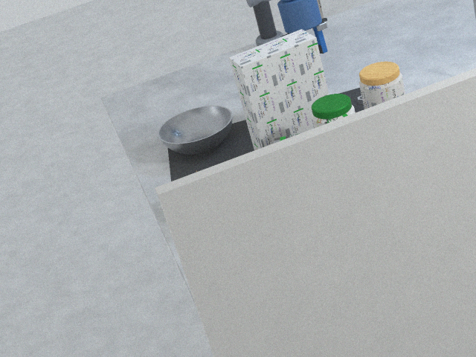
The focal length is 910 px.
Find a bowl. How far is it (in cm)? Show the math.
Pixel: (196, 129)
Edges: (162, 142), (231, 119)
Span in pixels = sqrt((231 - 162)^2 + (142 - 119)^2) = 73 px
True span: about 15.0 cm
Distance = focal length * true span / span in pixels = 910 * 15.0 / 73 = 187.0 cm
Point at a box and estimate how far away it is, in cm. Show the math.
Pixel: (280, 86)
Edges: (240, 100), (324, 77)
Span in pixels = sqrt((324 - 240)^2 + (100 - 77)^2) = 87 px
True span: about 16.2 cm
Distance = focal length * true span / span in pixels = 910 * 16.2 / 87 = 169.4 cm
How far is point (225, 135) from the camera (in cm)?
182.9
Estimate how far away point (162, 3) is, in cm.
563.4
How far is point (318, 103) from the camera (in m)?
1.586
